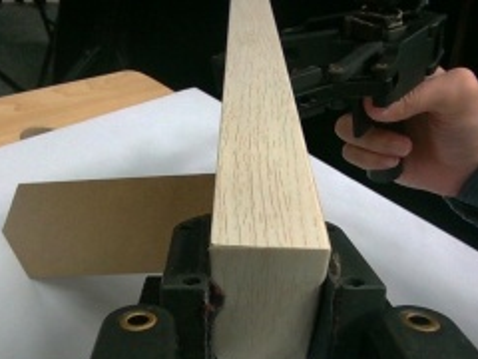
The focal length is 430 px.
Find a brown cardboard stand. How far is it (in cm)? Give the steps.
Location: (98, 226)
Endpoints: (107, 180), (112, 274)
Apparent size = √((112 − 107)² + (274 − 180)²) = 94 px
Actual size ≈ 5.6 cm
Depth = focal length × actual size ÷ apparent size = 430 × 5.6 ÷ 94 = 25.6 cm
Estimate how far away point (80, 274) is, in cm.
27.0
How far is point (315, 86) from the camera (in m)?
0.247
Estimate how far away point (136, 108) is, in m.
0.510
